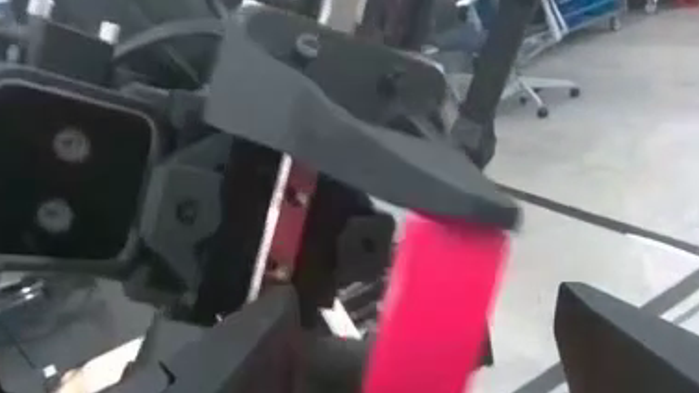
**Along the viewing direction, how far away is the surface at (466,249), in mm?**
The camera is 96 millimeters from the surface at (466,249).

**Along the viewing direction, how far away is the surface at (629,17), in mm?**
The camera is 5402 millimeters from the surface at (629,17).

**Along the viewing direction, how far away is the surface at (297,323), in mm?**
The camera is 101 millimeters from the surface at (297,323).

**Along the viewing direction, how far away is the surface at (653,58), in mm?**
The camera is 4489 millimeters from the surface at (653,58).

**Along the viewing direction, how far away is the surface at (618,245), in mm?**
The camera is 2336 millimeters from the surface at (618,245).

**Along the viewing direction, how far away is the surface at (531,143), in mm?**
The camera is 3619 millimeters from the surface at (531,143).

